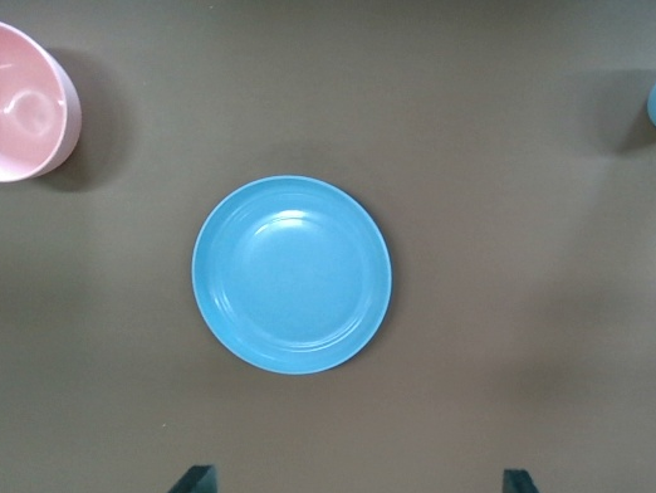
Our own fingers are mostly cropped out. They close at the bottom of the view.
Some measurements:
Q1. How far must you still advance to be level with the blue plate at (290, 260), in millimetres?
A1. 347

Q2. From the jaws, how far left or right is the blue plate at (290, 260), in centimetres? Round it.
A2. left 9

